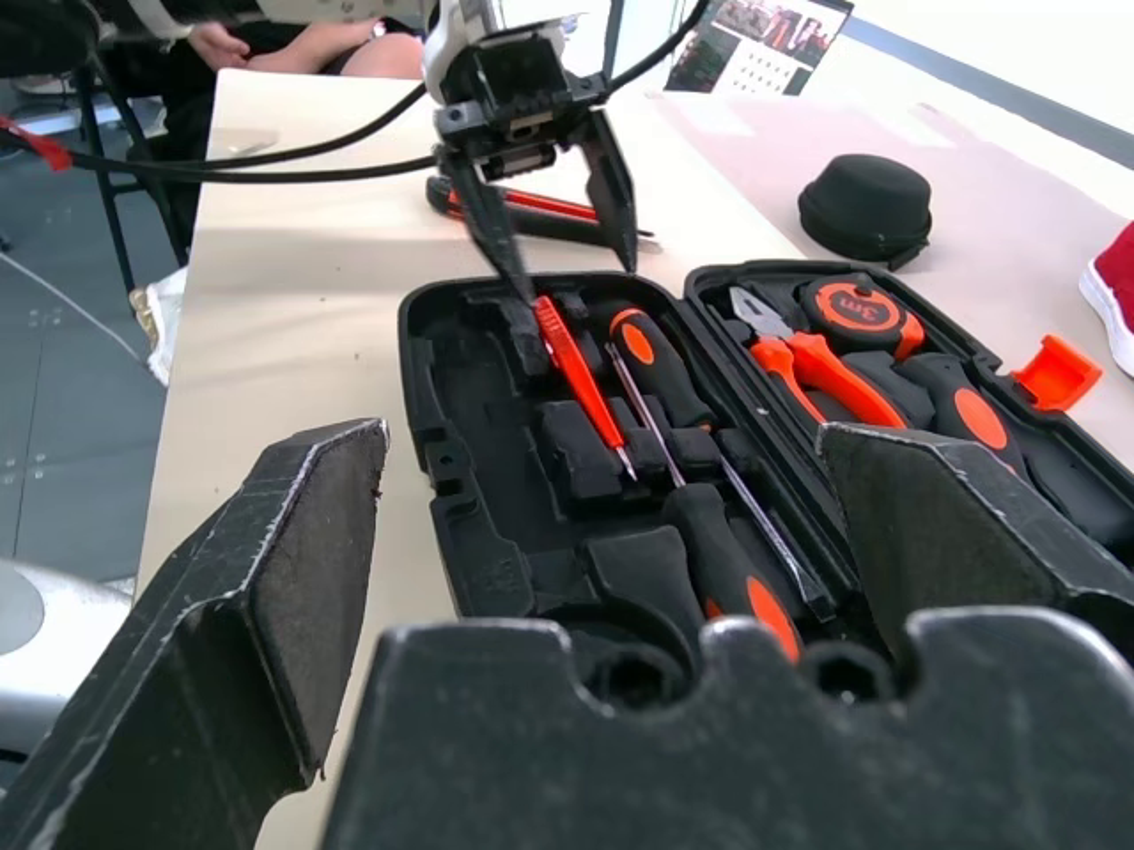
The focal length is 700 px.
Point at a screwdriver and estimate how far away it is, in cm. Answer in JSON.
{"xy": [730, 585], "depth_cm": 23.2}
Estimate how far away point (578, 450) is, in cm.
27.4
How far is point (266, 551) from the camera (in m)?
0.062
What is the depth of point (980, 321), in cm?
45.1
